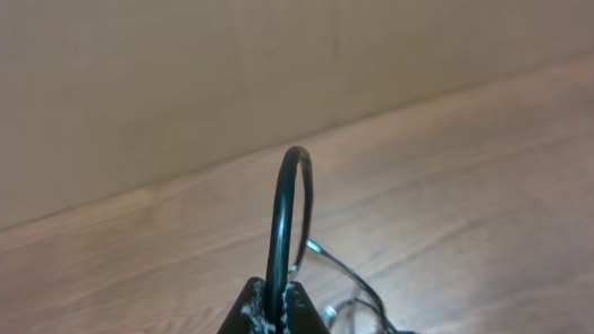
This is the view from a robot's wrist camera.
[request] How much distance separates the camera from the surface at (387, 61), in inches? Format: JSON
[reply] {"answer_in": 24.7}
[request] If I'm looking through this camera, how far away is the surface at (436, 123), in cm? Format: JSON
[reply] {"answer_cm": 70.0}
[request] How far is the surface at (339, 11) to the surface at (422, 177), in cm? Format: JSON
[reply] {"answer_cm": 30.4}
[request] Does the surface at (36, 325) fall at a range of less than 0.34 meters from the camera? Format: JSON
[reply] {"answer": false}
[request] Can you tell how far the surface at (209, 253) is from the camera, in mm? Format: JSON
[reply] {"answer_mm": 589}
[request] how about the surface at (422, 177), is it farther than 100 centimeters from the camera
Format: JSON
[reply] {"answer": false}
